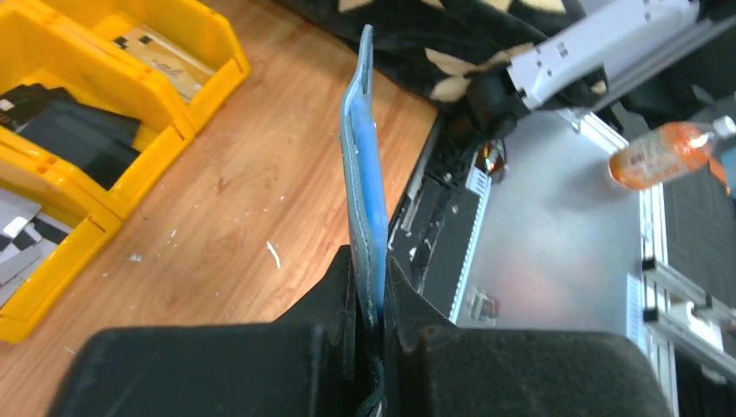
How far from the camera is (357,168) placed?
100mm

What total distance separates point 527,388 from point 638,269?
34.03 inches

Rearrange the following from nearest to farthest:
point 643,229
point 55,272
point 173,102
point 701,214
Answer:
point 55,272 < point 173,102 < point 643,229 < point 701,214

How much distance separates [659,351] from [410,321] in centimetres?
80.1

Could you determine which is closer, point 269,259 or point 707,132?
point 269,259

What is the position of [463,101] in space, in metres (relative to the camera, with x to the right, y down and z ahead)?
(0.138, -0.174, 0.586)

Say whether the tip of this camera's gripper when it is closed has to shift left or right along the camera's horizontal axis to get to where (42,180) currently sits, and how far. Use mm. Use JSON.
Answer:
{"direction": "left", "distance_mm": 265}

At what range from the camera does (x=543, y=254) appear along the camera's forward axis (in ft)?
2.036

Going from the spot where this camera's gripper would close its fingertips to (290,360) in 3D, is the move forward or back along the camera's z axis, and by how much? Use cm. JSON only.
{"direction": "back", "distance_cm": 11.5}

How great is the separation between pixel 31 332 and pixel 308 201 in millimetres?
285

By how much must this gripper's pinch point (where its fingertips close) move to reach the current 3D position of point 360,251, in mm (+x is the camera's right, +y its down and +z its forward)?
(-3, -8, -50)

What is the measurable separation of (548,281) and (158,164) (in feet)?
1.880

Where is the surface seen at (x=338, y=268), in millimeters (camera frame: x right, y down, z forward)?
(-12, 18, 124)

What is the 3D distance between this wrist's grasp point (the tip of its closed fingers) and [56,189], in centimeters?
30.5

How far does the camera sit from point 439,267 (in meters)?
0.519

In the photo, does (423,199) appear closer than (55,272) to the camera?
No

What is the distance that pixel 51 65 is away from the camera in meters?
0.378

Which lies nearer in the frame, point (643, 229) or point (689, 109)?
point (643, 229)

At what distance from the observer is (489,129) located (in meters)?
0.523

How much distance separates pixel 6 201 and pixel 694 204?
3595 mm

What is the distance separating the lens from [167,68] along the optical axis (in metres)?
0.444

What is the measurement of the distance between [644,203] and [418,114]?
0.586 m

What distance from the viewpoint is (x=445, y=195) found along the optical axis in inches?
22.52

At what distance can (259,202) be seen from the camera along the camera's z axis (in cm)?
44.4

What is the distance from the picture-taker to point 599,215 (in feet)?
2.409

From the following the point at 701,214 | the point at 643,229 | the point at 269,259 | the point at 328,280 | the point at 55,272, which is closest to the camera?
the point at 328,280

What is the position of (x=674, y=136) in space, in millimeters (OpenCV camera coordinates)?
(564, -142, 696)
